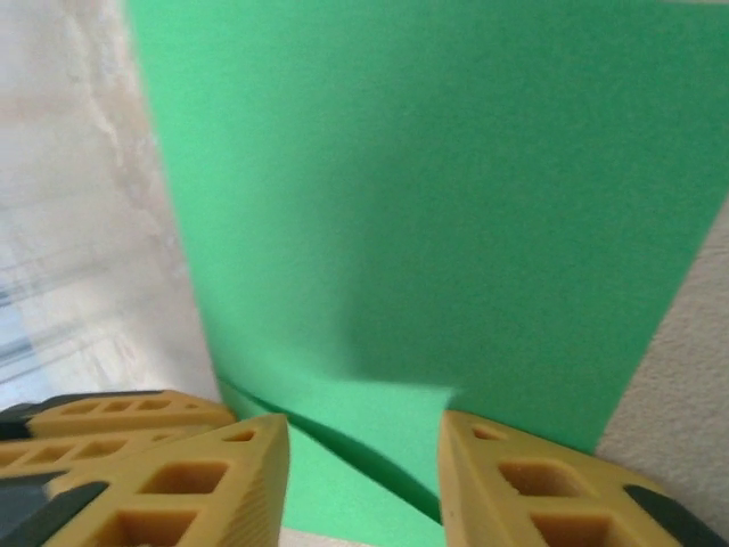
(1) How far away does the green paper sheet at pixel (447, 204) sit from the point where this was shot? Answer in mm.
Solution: 75
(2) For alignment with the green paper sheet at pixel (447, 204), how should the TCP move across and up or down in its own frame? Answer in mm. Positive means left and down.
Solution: [-14, -49]
